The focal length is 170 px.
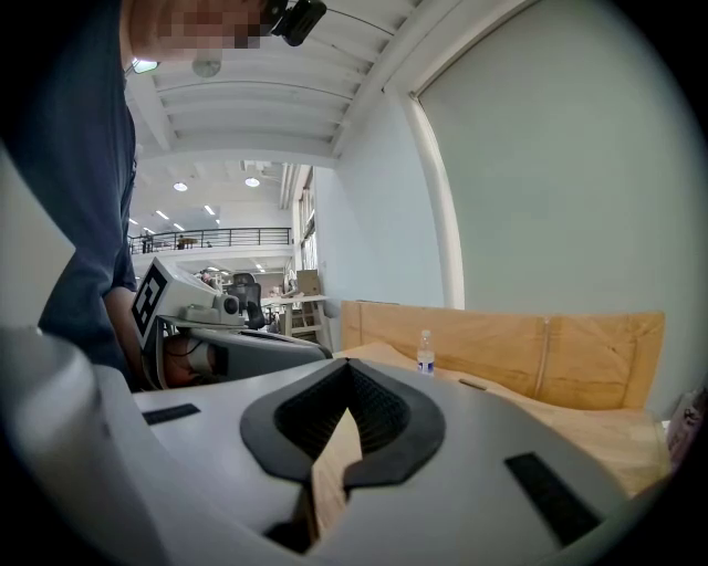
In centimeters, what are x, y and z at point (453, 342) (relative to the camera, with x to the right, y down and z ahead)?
(45.1, 28.0, 67.3)

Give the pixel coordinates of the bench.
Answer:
(553,348)

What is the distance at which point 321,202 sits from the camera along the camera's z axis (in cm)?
265.9

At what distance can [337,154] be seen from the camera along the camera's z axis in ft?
5.806

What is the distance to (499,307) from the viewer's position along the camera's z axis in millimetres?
657

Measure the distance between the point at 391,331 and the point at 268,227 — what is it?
6771 millimetres

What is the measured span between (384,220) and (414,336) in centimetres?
82.3

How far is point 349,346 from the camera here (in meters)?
1.672

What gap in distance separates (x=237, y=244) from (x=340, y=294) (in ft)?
20.088

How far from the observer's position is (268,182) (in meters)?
5.934

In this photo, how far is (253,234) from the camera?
6.140 meters

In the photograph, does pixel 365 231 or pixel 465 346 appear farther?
pixel 365 231

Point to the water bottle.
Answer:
[426, 353]

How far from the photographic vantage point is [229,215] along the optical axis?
18.238ft

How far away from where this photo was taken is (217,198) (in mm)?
5223

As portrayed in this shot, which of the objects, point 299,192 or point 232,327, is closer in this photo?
point 232,327

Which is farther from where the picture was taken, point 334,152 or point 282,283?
point 282,283

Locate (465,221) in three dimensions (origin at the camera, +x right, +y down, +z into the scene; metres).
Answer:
(0.611, -0.326, 0.795)

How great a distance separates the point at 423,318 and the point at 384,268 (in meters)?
0.507
